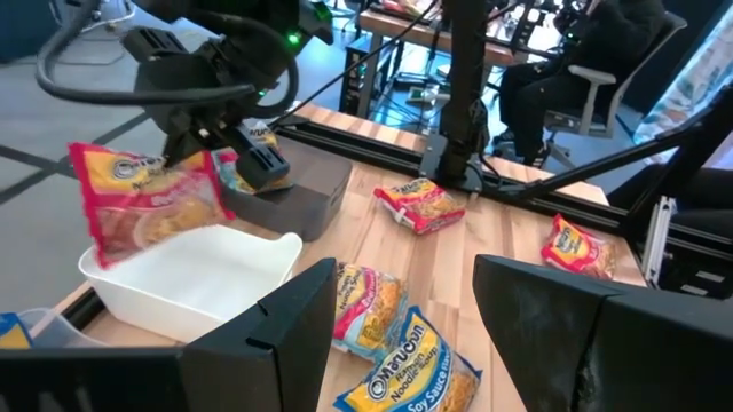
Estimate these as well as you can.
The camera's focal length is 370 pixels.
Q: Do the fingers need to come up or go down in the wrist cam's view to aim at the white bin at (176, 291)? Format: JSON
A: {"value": "down"}
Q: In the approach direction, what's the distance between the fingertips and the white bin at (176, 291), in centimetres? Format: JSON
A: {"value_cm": 28.5}
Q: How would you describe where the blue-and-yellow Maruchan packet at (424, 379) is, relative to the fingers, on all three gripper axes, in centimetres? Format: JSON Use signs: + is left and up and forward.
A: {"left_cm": -4.3, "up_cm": -22.9, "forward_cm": 19.1}
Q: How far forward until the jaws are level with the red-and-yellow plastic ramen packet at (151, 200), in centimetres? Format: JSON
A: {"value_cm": 26.4}
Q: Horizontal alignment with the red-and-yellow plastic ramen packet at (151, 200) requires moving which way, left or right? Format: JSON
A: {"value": "left"}
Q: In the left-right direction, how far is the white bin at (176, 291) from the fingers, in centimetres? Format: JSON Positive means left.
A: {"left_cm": 24.2}
